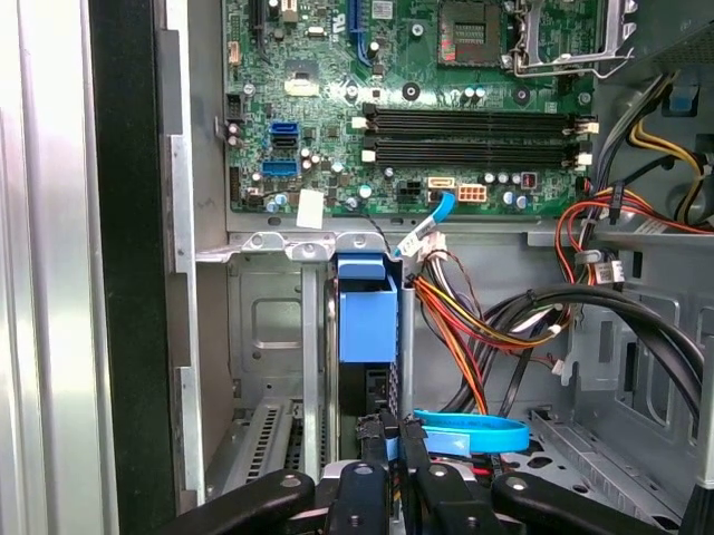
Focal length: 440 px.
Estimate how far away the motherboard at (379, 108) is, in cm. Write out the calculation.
Actual size ≈ 24.8 cm
Edge pixels: (225, 108), (590, 108)
Size in pixels = 590 - 225 = 365 px
Depth = focal length · actual size / size in pixels = 440 · 24.8 / 365 = 29.9 cm
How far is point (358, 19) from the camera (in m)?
0.29
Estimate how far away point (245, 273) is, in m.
0.32
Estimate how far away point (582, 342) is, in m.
0.28
